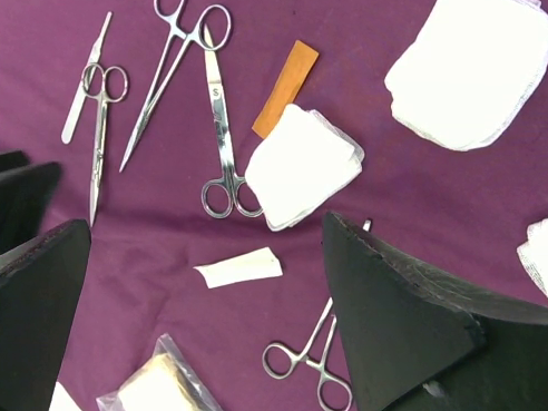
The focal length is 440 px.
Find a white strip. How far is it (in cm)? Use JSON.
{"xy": [240, 266], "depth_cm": 31.6}
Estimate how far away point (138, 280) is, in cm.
37.4
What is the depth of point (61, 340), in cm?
12.3
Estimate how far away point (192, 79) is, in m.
0.316
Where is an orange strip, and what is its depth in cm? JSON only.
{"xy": [286, 88], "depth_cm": 27.5}
